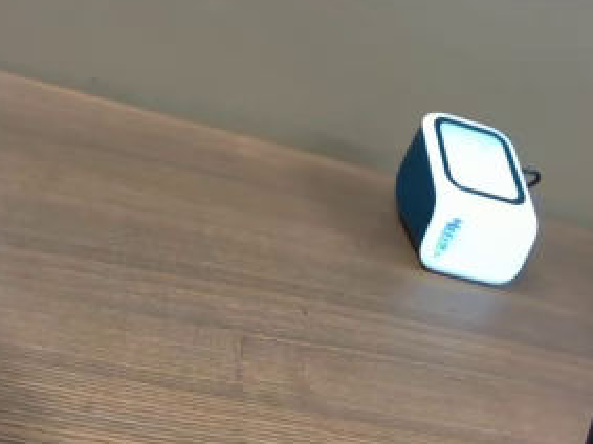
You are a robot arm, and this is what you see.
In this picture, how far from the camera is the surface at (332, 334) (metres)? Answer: 0.43 metres
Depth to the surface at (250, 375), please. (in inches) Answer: 15 inches
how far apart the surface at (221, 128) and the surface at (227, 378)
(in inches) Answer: 13 inches
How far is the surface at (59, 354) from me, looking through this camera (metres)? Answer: 0.33 metres
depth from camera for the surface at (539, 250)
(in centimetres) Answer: 65 centimetres
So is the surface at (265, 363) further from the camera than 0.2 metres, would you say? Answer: yes
